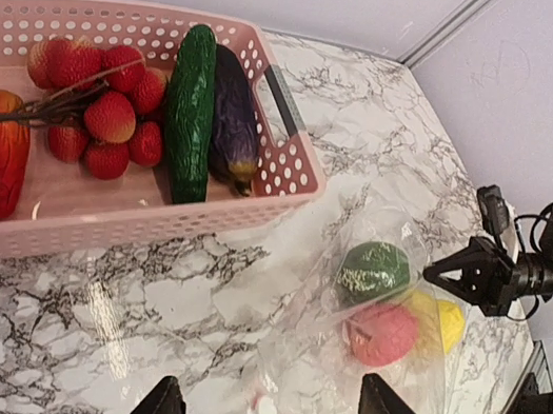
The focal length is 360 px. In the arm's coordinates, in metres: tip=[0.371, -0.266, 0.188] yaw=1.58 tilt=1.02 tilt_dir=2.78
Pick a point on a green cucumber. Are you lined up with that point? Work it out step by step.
Green cucumber: at (190, 100)
Going straight down, the gripper lands at: (145, 381)
Error right in the image ≈ -0.008 m, ignoring height (the point only appears right of the landing spot because of the viewpoint)
Error up in the image ≈ 0.203 m
Image right, in the arm's axes = (cos(yaw), sin(yaw)) = (cos(1.58), sin(1.58)) = (-0.009, 1.000)
Image up, in the arm's axes = (-sin(yaw), cos(yaw)) = (-1.000, -0.009)
Move = error right · image right + error up · image up = -0.008 · (-0.009, 1.000) + 0.203 · (-1.000, -0.009) = (-0.203, -0.010) m
New position = tip + move = (0.371, -0.266) + (-0.203, -0.010) = (0.168, -0.276) m
Distance to move = √((-0.203)² + (-0.010)²) = 0.203 m
Lined up (within 0.02 m)? 0.203 ≥ 0.02, so no
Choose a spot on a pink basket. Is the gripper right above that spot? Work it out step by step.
Pink basket: at (105, 214)
Going straight down, the gripper lands at: (145, 381)
Error right in the image ≈ -0.049 m
Error up in the image ≈ 0.089 m
Image right, in the arm's axes = (cos(yaw), sin(yaw)) = (cos(1.58), sin(1.58)) = (-0.009, 1.000)
Image up, in the arm's axes = (-sin(yaw), cos(yaw)) = (-1.000, -0.009)
Move = error right · image right + error up · image up = -0.049 · (-0.009, 1.000) + 0.089 · (-1.000, -0.009) = (-0.089, -0.050) m
New position = tip + move = (0.371, -0.266) + (-0.089, -0.050) = (0.282, -0.316) m
Distance to move = √((-0.089)² + (-0.050)²) = 0.102 m
Lined up (within 0.02 m)? 0.102 ≥ 0.02, so no
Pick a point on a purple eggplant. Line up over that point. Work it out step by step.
Purple eggplant: at (234, 145)
Going straight down, the gripper lands at: (145, 381)
Error right in the image ≈ 0.046 m
Error up in the image ≈ 0.200 m
Image right, in the arm's axes = (cos(yaw), sin(yaw)) = (cos(1.58), sin(1.58)) = (-0.009, 1.000)
Image up, in the arm's axes = (-sin(yaw), cos(yaw)) = (-1.000, -0.009)
Move = error right · image right + error up · image up = 0.046 · (-0.009, 1.000) + 0.200 · (-1.000, -0.009) = (-0.200, 0.044) m
New position = tip + move = (0.371, -0.266) + (-0.200, 0.044) = (0.171, -0.222) m
Distance to move = √((-0.200)² + 0.044²) = 0.205 m
Lined up to begin with (within 0.02 m)? 0.205 ≥ 0.02, so no
